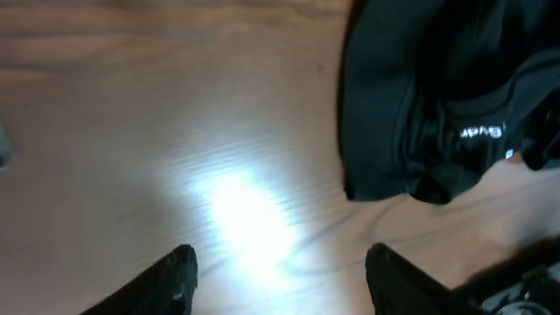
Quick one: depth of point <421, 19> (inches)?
~9.1 inches
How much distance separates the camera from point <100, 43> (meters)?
~0.175 meters
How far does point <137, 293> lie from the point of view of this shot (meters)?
~0.062 meters
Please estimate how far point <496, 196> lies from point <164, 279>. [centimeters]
~41.7 centimeters
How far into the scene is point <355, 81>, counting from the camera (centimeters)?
~23.2 centimeters
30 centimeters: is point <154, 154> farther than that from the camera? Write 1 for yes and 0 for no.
0
